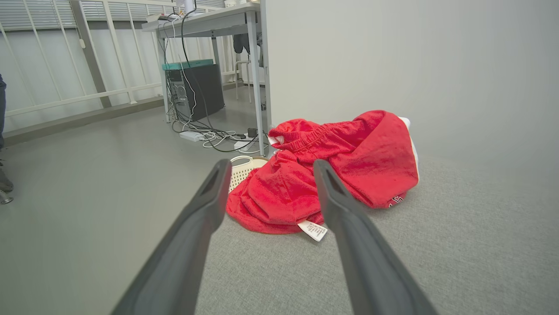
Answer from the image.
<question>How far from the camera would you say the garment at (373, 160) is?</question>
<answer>Depth: 28.9cm.</answer>
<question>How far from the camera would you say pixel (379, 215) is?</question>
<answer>Depth: 28.6cm.</answer>
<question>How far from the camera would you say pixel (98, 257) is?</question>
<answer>Depth: 71.6cm.</answer>
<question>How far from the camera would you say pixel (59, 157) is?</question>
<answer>Depth: 154.1cm.</answer>
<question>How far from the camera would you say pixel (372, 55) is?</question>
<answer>Depth: 68.1cm.</answer>
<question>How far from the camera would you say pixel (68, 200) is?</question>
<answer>Depth: 107.9cm.</answer>
